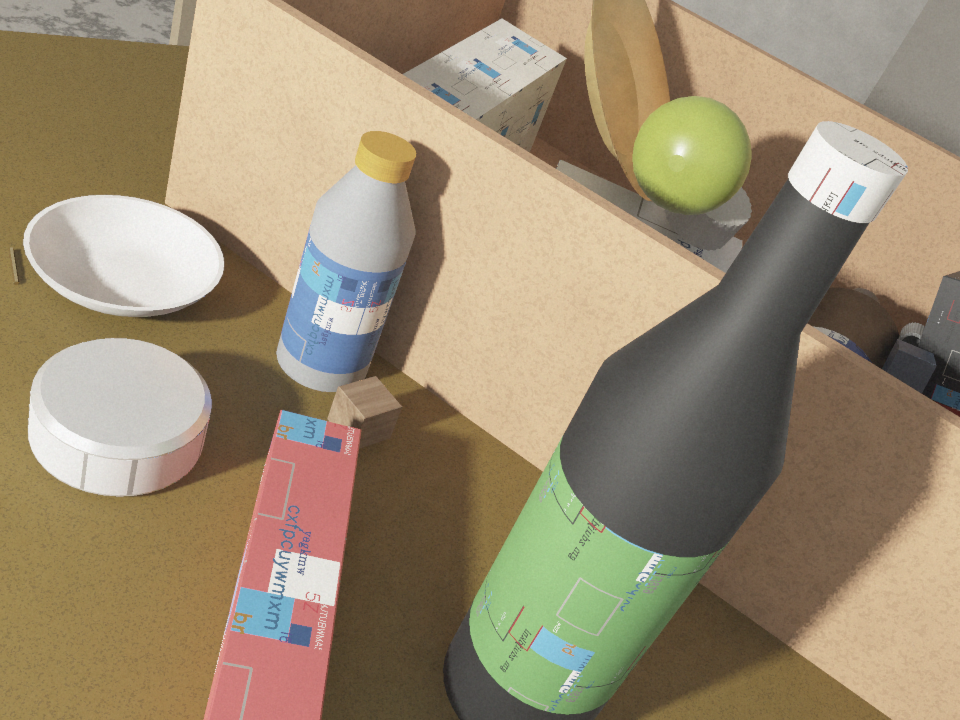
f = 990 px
Which is nearer to the camera, would you say: the can located at x=118, y=416 or the surface at x=21, y=27? the can located at x=118, y=416
What's the range from the camera to the cube located at x=366, y=410? Round it. 0.55 metres
For this image, is the surface at x=716, y=434 less than 0.8 metres away from the camera? yes
